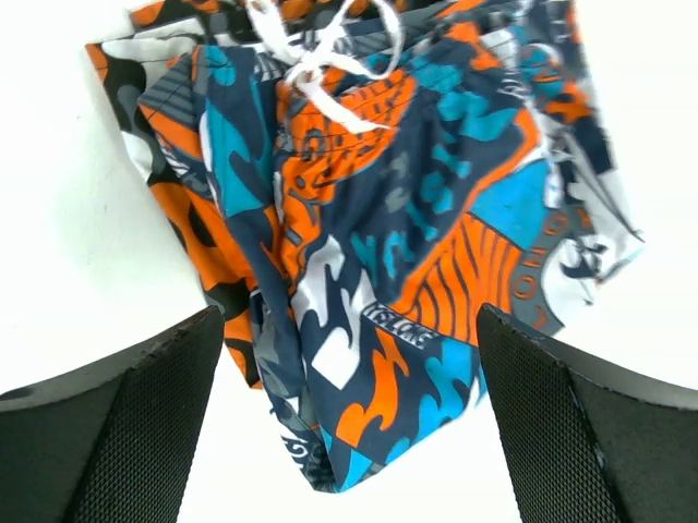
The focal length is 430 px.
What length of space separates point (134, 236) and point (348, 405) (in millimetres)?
152

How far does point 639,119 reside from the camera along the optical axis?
42.5cm

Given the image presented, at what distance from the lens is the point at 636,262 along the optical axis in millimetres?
432

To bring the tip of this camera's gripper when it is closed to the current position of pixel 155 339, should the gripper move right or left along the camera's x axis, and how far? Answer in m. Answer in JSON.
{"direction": "left", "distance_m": 0.049}

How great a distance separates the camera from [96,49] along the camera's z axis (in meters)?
0.20

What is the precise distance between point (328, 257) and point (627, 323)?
0.36m

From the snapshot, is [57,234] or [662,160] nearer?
[57,234]

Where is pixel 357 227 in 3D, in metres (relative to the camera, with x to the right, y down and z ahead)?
(0.004, -0.020, 0.247)

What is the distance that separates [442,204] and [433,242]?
2.3 centimetres

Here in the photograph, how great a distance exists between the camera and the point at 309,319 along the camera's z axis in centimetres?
22.1

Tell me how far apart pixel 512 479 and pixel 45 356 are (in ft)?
0.76

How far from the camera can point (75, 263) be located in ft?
0.74

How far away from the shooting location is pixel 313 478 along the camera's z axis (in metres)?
0.25

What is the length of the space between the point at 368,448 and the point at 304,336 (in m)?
0.08

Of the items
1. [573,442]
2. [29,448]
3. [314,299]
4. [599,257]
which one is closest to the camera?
[29,448]

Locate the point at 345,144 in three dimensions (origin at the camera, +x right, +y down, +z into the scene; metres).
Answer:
(-0.003, -0.062, 0.223)

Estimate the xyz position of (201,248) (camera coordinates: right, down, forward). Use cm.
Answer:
(-8.3, -0.7, 23.6)

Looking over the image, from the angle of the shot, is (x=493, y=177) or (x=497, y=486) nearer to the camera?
(x=493, y=177)

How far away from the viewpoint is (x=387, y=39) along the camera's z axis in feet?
0.81

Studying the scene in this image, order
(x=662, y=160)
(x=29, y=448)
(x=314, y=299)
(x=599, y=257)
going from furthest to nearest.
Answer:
(x=662, y=160), (x=599, y=257), (x=314, y=299), (x=29, y=448)

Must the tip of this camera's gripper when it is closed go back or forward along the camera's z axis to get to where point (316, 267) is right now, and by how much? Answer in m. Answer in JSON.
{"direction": "forward", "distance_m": 0.075}

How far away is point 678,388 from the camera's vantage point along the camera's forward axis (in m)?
0.08

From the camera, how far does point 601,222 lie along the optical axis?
1.078 ft

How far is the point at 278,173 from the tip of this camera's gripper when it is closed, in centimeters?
9.6

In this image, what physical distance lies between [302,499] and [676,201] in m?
0.48

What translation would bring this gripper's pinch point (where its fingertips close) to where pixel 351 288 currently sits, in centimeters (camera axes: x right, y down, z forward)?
(0.2, -0.3, 9.7)
